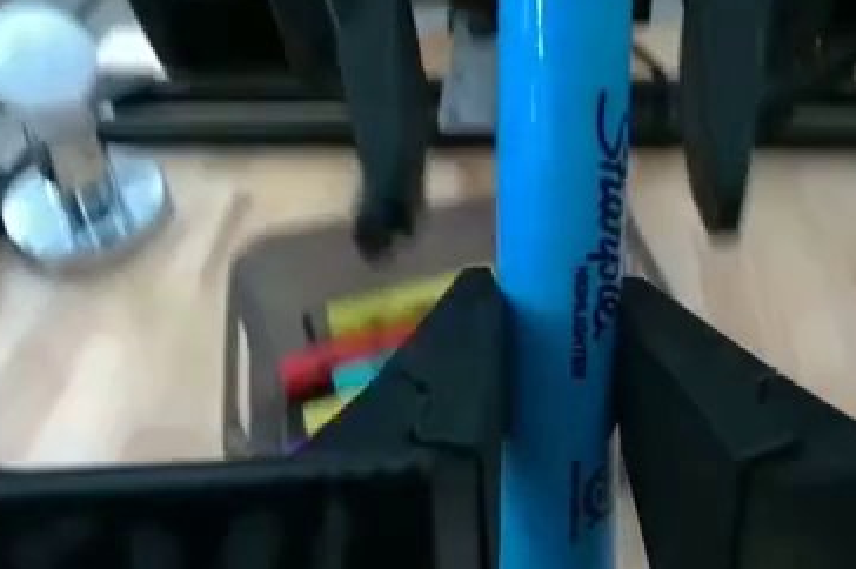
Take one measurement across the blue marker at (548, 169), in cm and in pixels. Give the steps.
True size ≈ 1.5 cm
Opposite edges: (499, 169), (624, 169)
Size in the image = 624 − 499 = 125 px
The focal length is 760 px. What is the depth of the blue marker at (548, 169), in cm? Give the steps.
Distance from the camera = focal length × true size / size in the image = 760 × 1.5 / 125 = 9.1 cm
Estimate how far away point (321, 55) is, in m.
0.156
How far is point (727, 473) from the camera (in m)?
0.062
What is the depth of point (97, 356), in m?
0.420
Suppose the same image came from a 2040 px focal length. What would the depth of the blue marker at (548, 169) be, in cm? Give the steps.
Distance from the camera = focal length × true size / size in the image = 2040 × 1.5 / 125 = 24.5 cm
